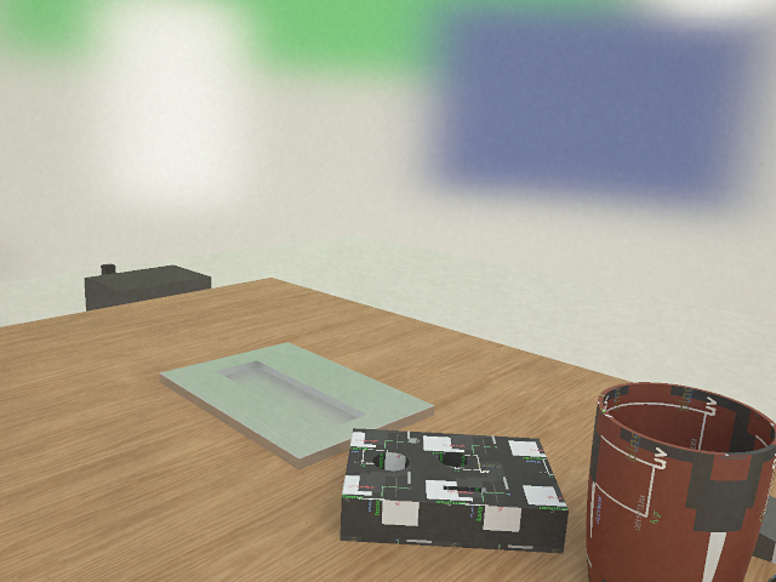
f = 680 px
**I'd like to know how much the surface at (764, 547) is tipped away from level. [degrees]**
90

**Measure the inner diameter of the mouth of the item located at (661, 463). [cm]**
7.1

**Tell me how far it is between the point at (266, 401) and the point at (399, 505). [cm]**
18.3

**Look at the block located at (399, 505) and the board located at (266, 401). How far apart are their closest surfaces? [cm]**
1.6

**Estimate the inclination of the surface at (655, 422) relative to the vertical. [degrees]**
1

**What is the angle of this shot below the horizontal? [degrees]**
14

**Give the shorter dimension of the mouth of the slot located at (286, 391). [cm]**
4.1

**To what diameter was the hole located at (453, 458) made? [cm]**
1.8

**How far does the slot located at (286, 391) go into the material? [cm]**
0.6

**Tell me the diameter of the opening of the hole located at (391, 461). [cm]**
2.1

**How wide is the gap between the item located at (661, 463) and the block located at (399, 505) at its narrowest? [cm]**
1.3

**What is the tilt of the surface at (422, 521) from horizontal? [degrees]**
90

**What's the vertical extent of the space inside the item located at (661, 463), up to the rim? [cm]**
9.2

